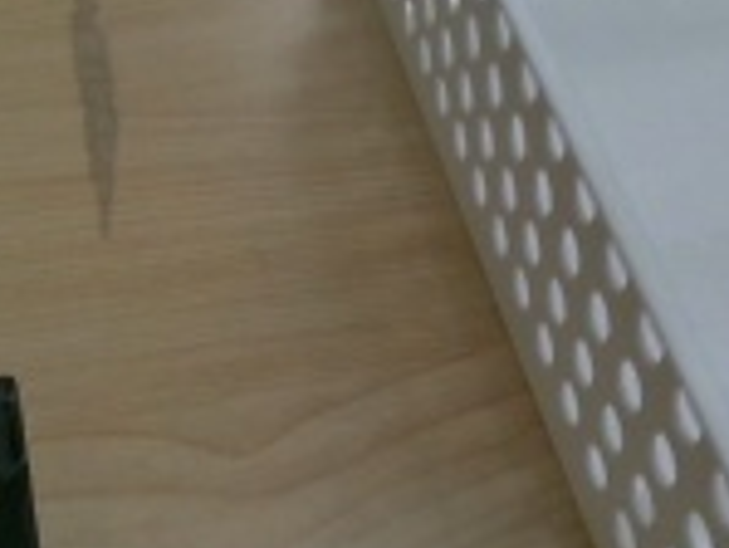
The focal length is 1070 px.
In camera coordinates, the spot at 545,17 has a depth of thirty-two centimetres.
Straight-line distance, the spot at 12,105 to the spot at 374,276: eleven centimetres.
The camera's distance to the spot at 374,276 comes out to twenty-six centimetres.
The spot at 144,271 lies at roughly twenty-six centimetres from the camera.
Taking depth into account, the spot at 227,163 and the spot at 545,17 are eleven centimetres apart.
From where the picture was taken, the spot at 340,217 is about twenty-seven centimetres away.
